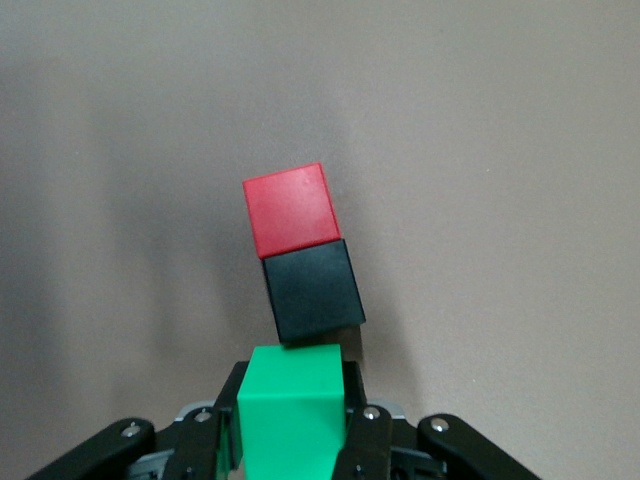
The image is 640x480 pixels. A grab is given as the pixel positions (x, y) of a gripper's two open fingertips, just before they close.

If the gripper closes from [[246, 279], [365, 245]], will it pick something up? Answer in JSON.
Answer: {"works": true}

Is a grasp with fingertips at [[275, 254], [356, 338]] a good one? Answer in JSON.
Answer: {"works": false, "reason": "finger_hits_object"}

